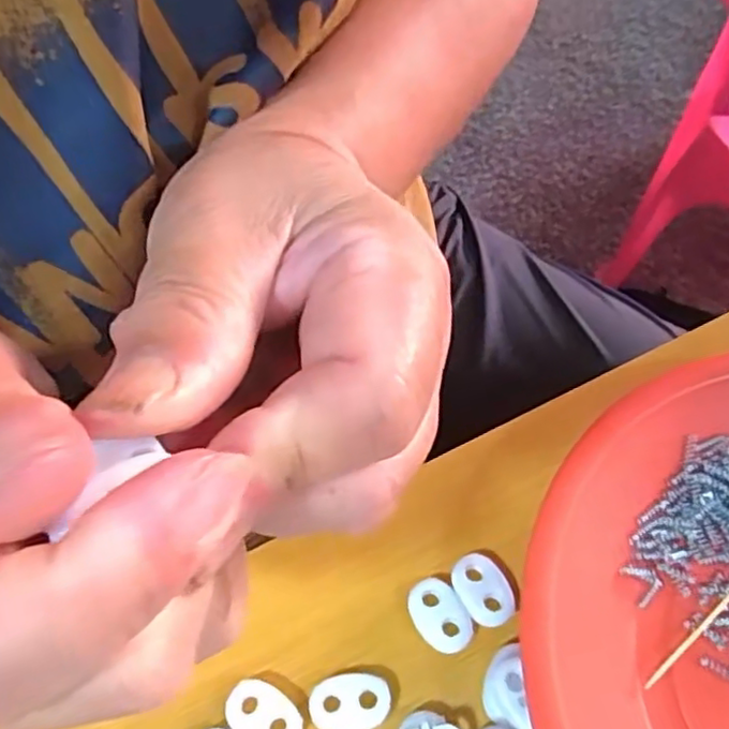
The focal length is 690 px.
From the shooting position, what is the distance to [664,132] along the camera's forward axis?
1.171 meters

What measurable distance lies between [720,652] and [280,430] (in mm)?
158

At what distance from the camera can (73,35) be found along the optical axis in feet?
0.545

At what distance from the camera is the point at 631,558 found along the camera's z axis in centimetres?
20.5

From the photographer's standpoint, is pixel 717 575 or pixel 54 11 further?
pixel 717 575

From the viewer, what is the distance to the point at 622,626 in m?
0.196

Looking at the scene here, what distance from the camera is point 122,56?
0.167 metres

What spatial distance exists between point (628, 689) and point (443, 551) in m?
0.064

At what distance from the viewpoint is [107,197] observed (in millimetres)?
185

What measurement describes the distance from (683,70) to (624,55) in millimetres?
168

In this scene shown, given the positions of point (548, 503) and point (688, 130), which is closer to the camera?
point (548, 503)

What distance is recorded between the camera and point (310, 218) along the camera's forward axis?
0.458 ft

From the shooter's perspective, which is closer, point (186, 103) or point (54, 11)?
point (54, 11)

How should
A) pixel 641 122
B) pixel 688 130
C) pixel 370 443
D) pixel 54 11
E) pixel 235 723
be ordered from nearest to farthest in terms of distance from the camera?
1. pixel 370 443
2. pixel 54 11
3. pixel 235 723
4. pixel 688 130
5. pixel 641 122

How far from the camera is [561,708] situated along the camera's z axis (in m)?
0.168

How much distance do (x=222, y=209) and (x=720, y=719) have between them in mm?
185

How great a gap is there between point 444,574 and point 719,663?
0.265ft

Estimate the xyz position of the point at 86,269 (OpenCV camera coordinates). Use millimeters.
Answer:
(-76, -26, 191)

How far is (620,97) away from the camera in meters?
1.232

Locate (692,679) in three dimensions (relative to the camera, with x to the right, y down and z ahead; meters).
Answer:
(0.092, 0.089, 0.188)

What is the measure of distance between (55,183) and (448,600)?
0.523ft

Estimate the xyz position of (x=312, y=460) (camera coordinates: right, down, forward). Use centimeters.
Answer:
(-0.8, 1.5, 11.0)

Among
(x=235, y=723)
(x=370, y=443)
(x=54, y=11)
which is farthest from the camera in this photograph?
(x=235, y=723)
